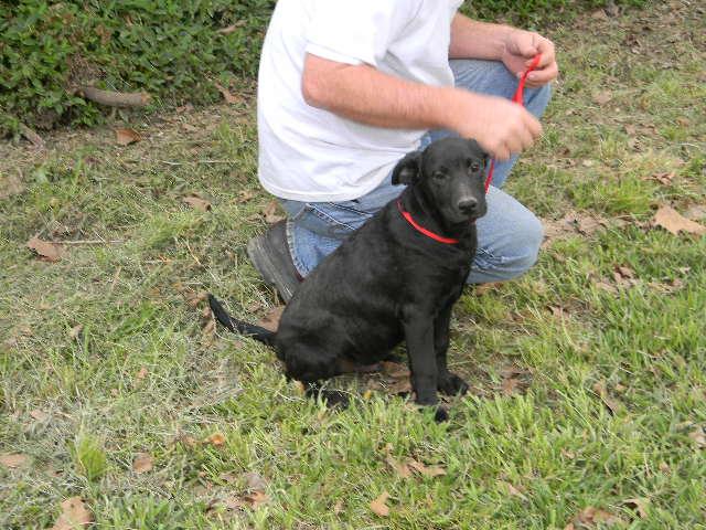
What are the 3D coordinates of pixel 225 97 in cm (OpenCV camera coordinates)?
(-98, -128, 602)

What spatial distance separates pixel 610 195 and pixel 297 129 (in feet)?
6.58

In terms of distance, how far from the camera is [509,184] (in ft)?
15.7

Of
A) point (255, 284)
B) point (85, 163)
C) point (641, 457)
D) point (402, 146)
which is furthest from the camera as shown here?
point (85, 163)

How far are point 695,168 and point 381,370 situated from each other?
8.25 feet

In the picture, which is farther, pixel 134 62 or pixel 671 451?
pixel 134 62

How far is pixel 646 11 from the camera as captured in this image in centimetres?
779

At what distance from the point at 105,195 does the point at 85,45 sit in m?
1.26

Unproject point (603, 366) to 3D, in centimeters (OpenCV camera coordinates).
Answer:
(102, 41, 319)

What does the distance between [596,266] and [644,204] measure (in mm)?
667

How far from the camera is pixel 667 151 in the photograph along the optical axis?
197 inches

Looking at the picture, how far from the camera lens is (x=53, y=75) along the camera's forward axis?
205 inches

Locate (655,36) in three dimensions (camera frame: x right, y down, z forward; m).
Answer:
(2.77, -2.09, 7.21)

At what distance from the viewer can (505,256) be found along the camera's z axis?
3451 millimetres

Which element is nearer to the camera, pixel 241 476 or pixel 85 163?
pixel 241 476

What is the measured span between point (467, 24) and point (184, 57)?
2513 mm

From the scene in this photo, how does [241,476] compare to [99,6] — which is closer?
[241,476]

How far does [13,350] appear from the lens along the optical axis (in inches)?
139

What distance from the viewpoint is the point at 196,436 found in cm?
302

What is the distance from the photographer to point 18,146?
5336 mm

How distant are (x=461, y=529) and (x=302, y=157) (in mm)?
1636

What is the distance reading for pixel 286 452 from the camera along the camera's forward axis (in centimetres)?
292

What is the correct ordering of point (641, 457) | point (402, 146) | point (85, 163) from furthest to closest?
point (85, 163), point (402, 146), point (641, 457)
